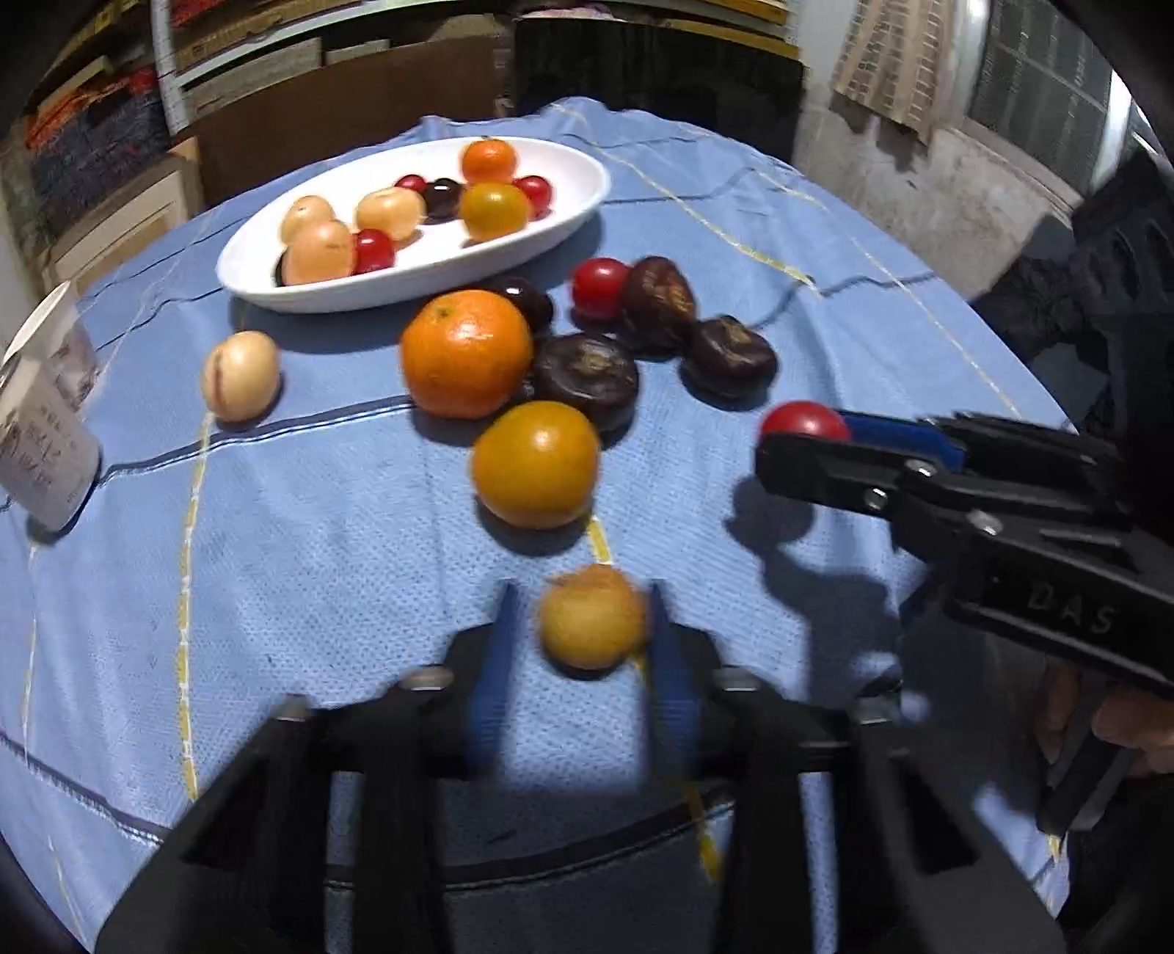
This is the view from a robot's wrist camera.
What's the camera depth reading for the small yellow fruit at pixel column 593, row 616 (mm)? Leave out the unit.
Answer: 105
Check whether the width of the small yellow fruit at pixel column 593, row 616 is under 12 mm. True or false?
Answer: False
